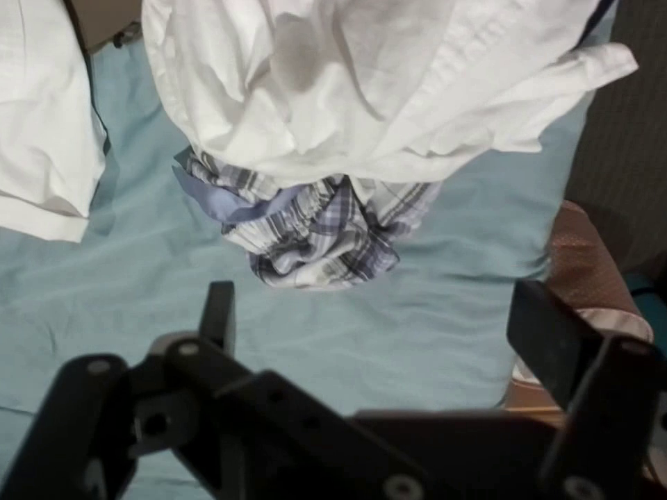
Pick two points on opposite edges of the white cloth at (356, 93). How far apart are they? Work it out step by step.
Real size: about 33.9 cm
Edge pixels: (159, 93), (583, 93)
Size in pixels = 583 - 159 = 424 px
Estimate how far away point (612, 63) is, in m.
0.398
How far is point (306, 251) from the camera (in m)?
0.463
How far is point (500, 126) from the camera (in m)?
0.448
